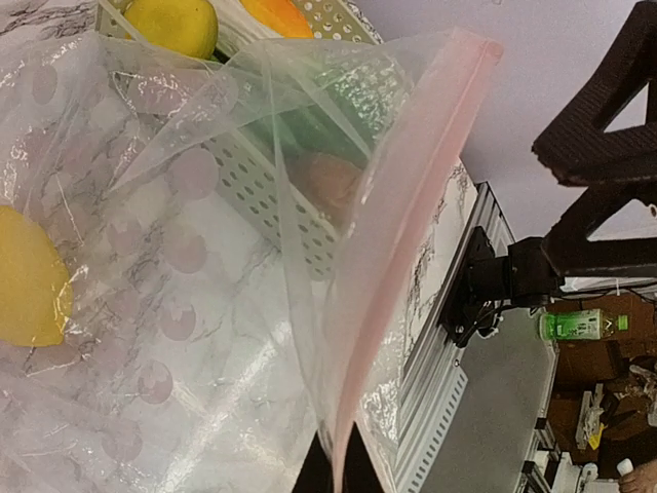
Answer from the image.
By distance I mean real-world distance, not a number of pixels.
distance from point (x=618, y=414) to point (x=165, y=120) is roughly 365cm
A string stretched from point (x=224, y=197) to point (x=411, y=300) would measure 24cm.
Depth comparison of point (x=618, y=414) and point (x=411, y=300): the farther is point (x=618, y=414).
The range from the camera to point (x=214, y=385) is 23cm.
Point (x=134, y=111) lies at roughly 22cm from the camera.
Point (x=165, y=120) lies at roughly 22cm from the camera.
